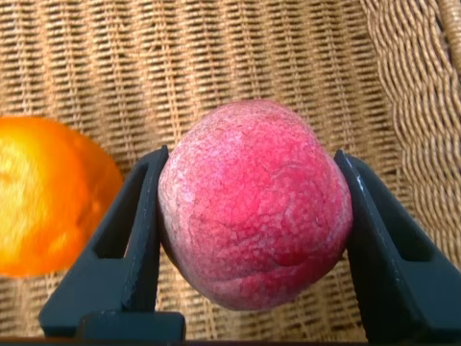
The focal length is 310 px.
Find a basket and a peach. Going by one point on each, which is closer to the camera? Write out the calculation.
Basket: pixel (118, 66), depth ≈ 19.7 cm
Peach: pixel (254, 193), depth ≈ 8.6 cm
Compare the depths: 8.6 < 19.7
Closer to the camera: peach
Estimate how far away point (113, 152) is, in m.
0.191
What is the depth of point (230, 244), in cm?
8.6
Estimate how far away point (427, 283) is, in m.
0.077
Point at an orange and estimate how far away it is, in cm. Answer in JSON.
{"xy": [27, 179], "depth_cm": 11.4}
